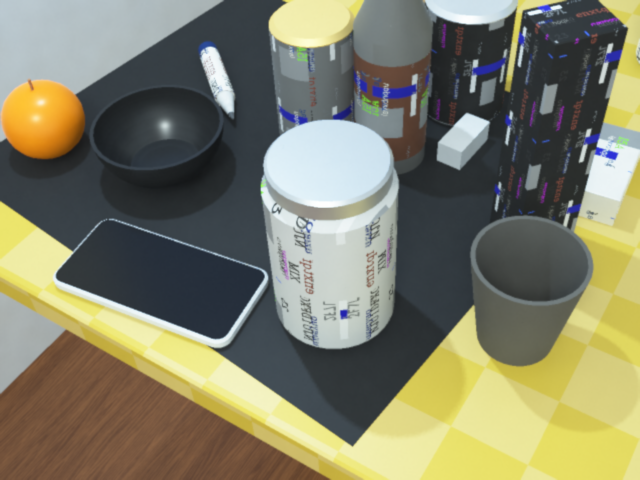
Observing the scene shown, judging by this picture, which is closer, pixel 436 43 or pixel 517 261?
pixel 517 261

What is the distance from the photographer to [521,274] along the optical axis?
555 millimetres

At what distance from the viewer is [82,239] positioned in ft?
2.10

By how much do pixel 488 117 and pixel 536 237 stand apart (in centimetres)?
20.3

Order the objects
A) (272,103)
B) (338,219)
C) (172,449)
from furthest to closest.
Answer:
(172,449)
(272,103)
(338,219)

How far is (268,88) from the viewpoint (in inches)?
30.08

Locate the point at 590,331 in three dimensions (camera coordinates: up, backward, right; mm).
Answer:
(-63, -560, 185)

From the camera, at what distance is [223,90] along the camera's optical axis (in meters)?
0.73

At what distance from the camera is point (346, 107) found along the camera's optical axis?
655 millimetres

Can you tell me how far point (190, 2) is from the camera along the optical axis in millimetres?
1329

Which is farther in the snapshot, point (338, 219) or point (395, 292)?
point (395, 292)

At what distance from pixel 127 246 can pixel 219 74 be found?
8.30 inches

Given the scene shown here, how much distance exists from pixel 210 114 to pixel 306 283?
0.798ft

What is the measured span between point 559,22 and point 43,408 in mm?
1049

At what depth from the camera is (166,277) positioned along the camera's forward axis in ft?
1.97

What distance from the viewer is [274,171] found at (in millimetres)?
477

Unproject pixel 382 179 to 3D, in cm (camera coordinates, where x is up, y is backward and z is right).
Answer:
(3.5, -46.9, 3.6)
